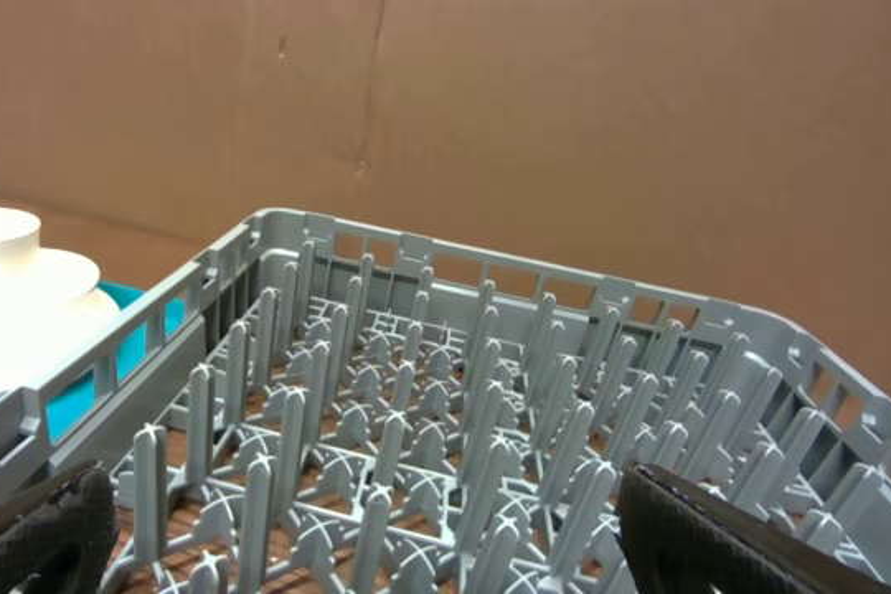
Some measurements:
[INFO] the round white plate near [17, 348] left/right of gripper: left
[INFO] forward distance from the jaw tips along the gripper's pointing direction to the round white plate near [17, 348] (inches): 9.6
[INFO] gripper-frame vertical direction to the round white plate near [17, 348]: down
